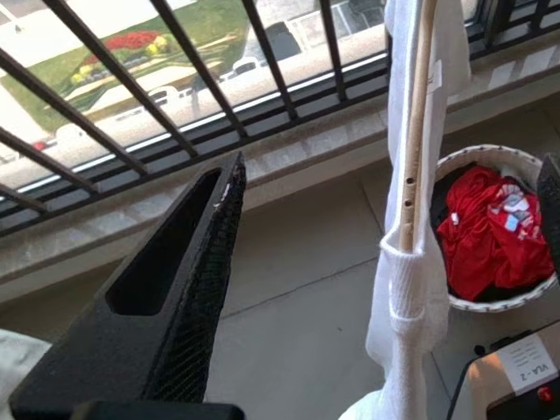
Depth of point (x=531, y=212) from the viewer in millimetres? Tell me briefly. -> Somewhere near 1075 millimetres.
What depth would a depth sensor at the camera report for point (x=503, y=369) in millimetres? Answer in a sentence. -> Point (x=503, y=369) sits about 1081 millimetres away.
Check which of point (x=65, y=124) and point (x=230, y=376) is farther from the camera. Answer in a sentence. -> Point (x=230, y=376) lies farther out.
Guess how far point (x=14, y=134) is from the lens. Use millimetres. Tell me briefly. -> Looks like 1111 millimetres.
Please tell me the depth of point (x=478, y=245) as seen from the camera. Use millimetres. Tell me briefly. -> Roughly 1072 millimetres from the viewpoint.
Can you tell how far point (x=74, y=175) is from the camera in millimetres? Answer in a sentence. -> I'd say 1245 millimetres.
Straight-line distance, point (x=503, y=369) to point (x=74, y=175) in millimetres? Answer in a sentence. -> I'd say 1063 millimetres.
